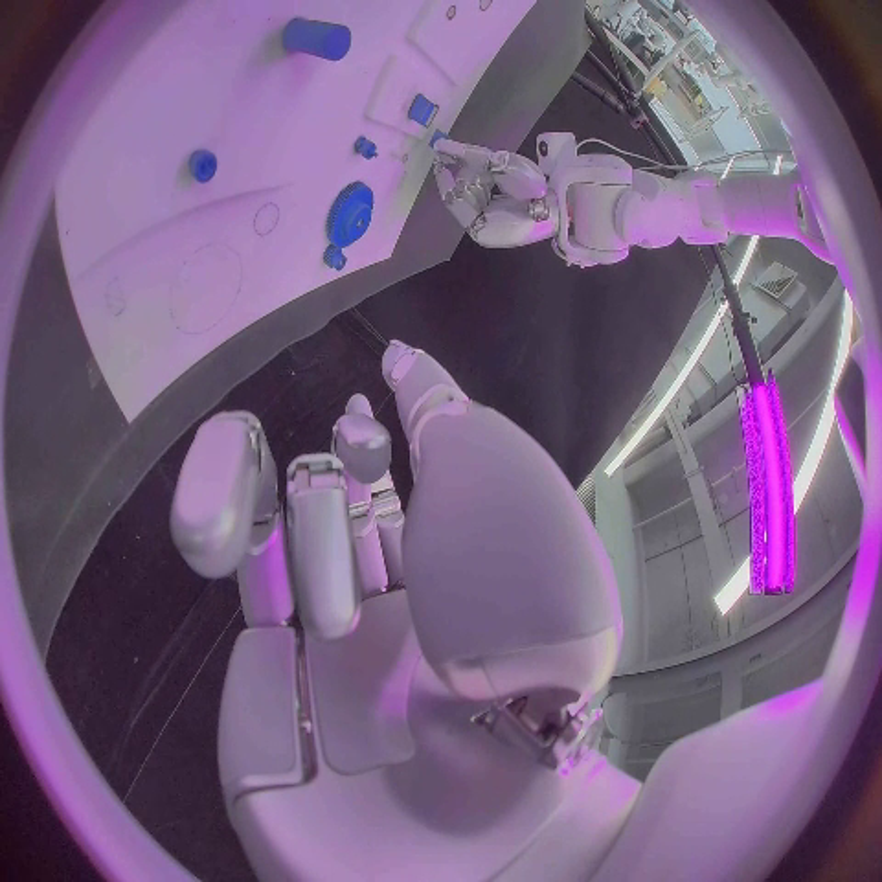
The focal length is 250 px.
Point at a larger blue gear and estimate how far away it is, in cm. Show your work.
Location: (350, 212)
Edges: (350, 184), (350, 243)
Span in pixels = 243 - 184 = 59 px
Actual span: about 5.0 cm
Depth = focal length * actual span / span in pixels = 250 * 5.0 / 59 = 21.2 cm
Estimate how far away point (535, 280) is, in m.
0.834
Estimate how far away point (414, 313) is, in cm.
95.6
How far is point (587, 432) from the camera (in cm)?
103.9
